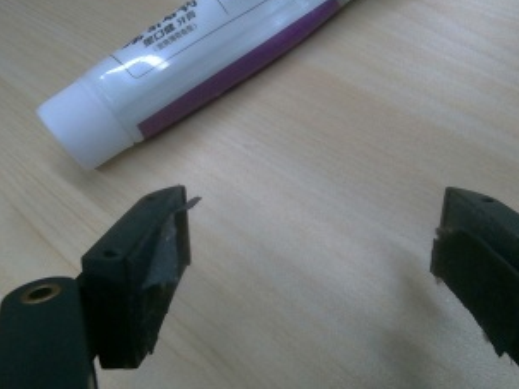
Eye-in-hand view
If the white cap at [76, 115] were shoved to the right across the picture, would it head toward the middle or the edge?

The middle.

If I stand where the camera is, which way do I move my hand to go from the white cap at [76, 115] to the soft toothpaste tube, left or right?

Right.

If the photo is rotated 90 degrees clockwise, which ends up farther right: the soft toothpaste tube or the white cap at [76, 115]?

The soft toothpaste tube.

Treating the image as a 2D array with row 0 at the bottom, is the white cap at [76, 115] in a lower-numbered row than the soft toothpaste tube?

Yes.

